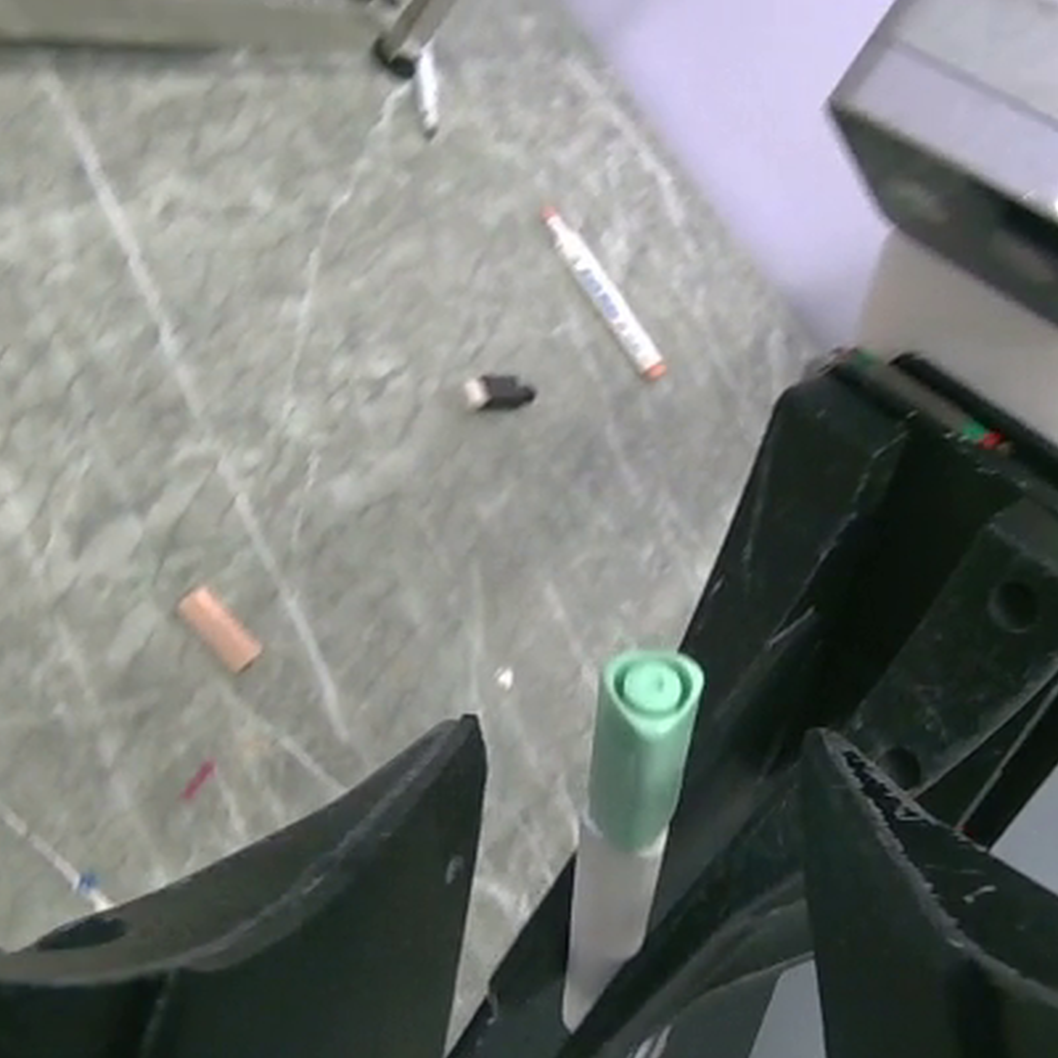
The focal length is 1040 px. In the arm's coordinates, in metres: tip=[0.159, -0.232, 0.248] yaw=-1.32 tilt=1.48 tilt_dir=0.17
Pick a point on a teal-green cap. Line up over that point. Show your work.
Teal-green cap: pixel (649, 691)
Going straight down, the gripper lands at: (111, 1004)
Gap right in the image: about -0.018 m (measured parallel to the ground, though from here the point appears right of the landing spot)
Gap up in the image: about -0.007 m (measured parallel to the ground, though from here the point appears above the landing spot)
Image right, in the arm's axes = (cos(yaw), sin(yaw)) = (cos(-1.32), sin(-1.32)) = (0.248, -0.969)
Image up, in the arm's axes = (-sin(yaw), cos(yaw)) = (0.969, 0.248)
Move = gap right * image right + gap up * image up = -0.018 * (0.248, -0.969) + (-0.007) * (0.969, 0.248) = (-0.011, 0.016) m
Target = tip + move = (0.159, -0.232) + (-0.011, 0.016) = (0.148, -0.216) m
Length of the move = sqrt((-0.011)^2 + 0.016^2) = 0.019 m
Lined up already (within 0.02 m)? 0.019 < 0.02, so yes
